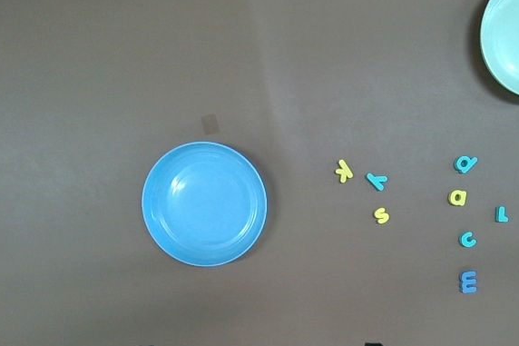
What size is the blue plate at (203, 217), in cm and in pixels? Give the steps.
Real span ~ 19.9 cm
Opposite edges: (141, 204), (267, 204)
Span in the image = 267 - 141 = 126 px
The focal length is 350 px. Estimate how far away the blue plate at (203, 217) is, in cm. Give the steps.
Depth = focal length * real span / span in the image = 350 * 19.9 / 126 = 55.3 cm
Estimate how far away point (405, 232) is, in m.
0.584
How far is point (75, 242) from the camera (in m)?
0.587
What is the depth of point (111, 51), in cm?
55.1
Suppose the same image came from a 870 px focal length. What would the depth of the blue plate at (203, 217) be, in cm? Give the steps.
Depth = focal length * real span / span in the image = 870 * 19.9 / 126 = 137.4 cm
